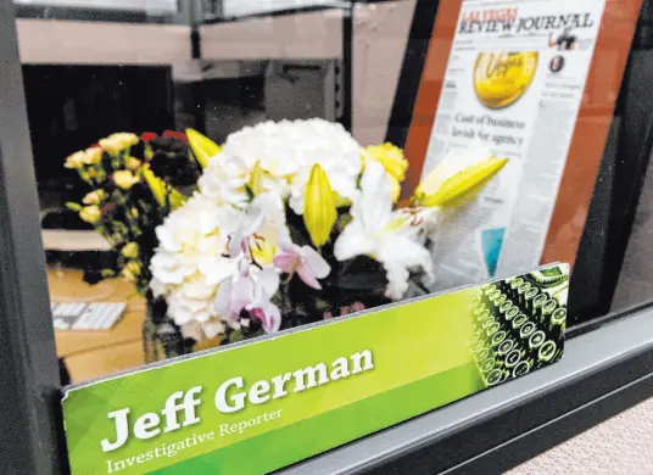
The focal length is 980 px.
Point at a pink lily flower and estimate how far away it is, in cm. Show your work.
Position in the image: (250, 297)
Opposite edges: (219, 286), (280, 312)
Size in the image = √((280 − 219)² + (312 − 286)²) = 66 px
Real size ≈ 6.0 cm
Distance = focal length × real size / size in the image = 980 × 6.0 / 66 = 89.1 cm
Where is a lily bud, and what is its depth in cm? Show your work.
Position in the image: (457, 183)
Opposite edges: (417, 200), (507, 162)
Size in the image = √((507 − 417)² + (200 − 162)²) = 98 px
Real size ≈ 11.0 cm
Distance = focal length × real size / size in the image = 980 × 11.0 / 98 = 110.0 cm
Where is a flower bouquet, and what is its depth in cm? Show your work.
Position in the image: (274, 225)
Opposite edges: (84, 218), (504, 163)
Size in the image = √((504 − 84)² + (218 − 163)²) = 424 px
Real size ≈ 41.3 cm
Distance = focal length × real size / size in the image = 980 × 41.3 / 424 = 95.5 cm
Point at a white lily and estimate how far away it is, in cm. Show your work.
Position in the image: (383, 233)
Opposite edges: (366, 167), (406, 290)
Size in the image = √((406 − 366)² + (290 − 167)²) = 129 px
Real size ≈ 12.8 cm
Distance = focal length × real size / size in the image = 980 × 12.8 / 129 = 97.2 cm
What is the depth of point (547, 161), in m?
1.074
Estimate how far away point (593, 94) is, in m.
1.055
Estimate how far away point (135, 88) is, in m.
1.398
